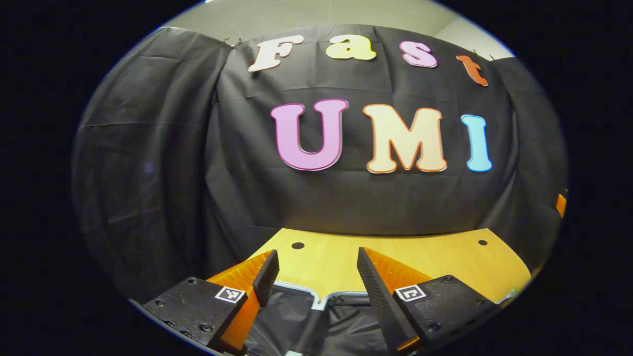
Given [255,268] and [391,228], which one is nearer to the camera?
[255,268]

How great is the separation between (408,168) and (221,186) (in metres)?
0.845

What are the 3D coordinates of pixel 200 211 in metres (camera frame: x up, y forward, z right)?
(-0.183, 0.682, -0.580)

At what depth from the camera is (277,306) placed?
0.271m

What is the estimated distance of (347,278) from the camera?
0.406 m

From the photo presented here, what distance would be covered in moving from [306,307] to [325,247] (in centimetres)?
32.6

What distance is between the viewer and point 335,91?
1.893ft

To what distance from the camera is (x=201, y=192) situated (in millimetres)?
689

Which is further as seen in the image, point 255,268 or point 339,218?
point 339,218

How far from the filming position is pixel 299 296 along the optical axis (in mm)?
306

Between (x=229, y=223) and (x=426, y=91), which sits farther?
(x=229, y=223)

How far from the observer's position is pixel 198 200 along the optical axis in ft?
2.206

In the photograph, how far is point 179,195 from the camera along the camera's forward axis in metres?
0.564

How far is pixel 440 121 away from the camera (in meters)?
0.487

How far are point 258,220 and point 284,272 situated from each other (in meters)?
0.402

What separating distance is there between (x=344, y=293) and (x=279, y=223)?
1.763ft

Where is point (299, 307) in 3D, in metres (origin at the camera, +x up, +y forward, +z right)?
(-0.331, 0.269, -0.040)
